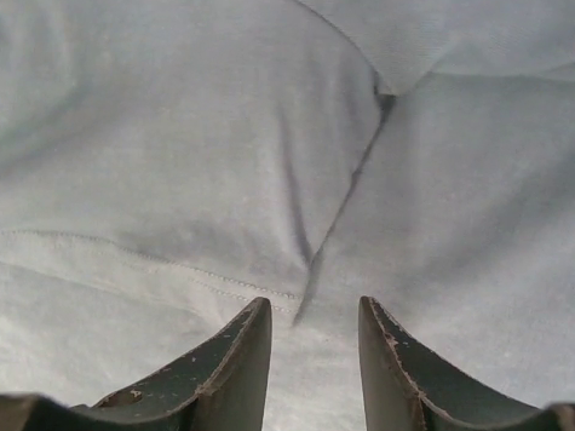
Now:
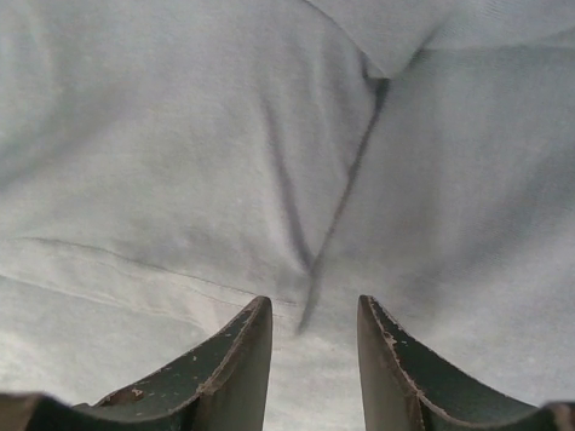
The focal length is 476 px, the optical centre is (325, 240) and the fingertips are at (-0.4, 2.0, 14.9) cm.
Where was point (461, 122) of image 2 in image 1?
[459, 138]
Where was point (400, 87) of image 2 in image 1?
[405, 104]
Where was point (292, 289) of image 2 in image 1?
[291, 282]
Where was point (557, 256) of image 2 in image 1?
[536, 261]
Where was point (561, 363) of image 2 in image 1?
[533, 358]
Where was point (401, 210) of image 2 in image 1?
[398, 214]
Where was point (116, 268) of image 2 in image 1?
[118, 258]
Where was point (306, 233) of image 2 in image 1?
[308, 231]
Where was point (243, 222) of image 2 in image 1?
[248, 218]
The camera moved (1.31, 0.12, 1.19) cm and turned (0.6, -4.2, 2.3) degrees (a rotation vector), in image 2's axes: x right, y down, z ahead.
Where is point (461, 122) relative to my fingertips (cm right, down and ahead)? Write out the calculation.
Same point in image 1: (459, 138)
Lens distortion: small
With the camera's turn undone = (459, 138) rotated by (-0.6, 4.2, -2.3) degrees = (493, 135)
Shift in x = 493 - 461 = 32 px
Pixels from centre = 493 - 325 = 168 px
Depth = (focal length * move right - pixels from centre * move ahead) / shift = (476 * 1.31 - 168 * 1.19) / 32 = (623.56 - 199.92) / 32 = 423.64 / 32 = 13.2 cm
Right of the camera = (x - centre x) * depth / focal length = (461 - 325) * 13.2 / 476 = 3.8 cm
Down from the camera = (y - centre y) * depth / focal length = (122 - 240) * 13.2 / 476 = -3.3 cm
From the fingertips = (right, down, depth) - fingertips = (3.8, -3.3, 13.2) - (-0.4, 2.0, 14.9) = (4.2, -5.3, -1.7) cm
Would the fingertips close on that exact spot? no
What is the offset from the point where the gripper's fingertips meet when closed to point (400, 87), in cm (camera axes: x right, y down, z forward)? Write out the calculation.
Same point in image 1: (405, 104)
Lens distortion: small
With the camera's turn undone = (405, 104) rotated by (-0.6, 4.2, -2.3) degrees = (436, 104)
Shift in x = 436 - 400 = 36 px
Pixels from centre = 436 - 325 = 111 px
Depth = (focal length * move right - pixels from centre * move ahead) / shift = (476 * 1.31 - 111 * 1.19) / 36 = (623.56 - 132.09) / 36 = 491.47 / 36 = 13.7 cm
Right of the camera = (x - centre x) * depth / focal length = (400 - 325) * 13.7 / 476 = 2.2 cm
Down from the camera = (y - centre y) * depth / focal length = (87 - 240) * 13.7 / 476 = -4.4 cm
From the fingertips = (right, down, depth) - fingertips = (2.2, -4.4, 13.7) - (-0.4, 2.0, 14.9) = (2.6, -6.4, -1.2) cm
Would the fingertips close on that exact spot? no
